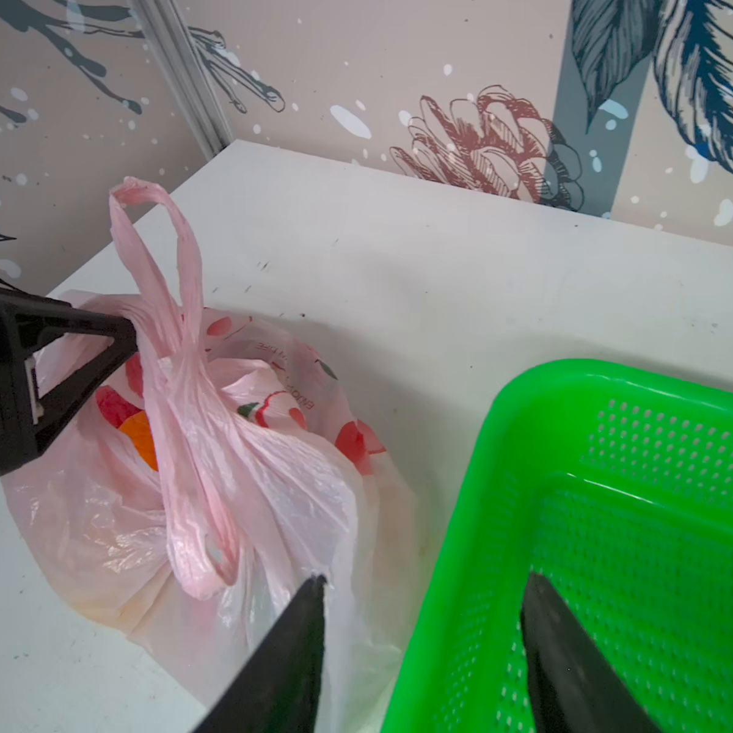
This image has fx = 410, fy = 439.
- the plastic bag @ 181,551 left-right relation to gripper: left
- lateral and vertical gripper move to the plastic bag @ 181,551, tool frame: 0.12 meters left, 0.08 meters down
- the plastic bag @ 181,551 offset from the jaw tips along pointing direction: 0.08 meters
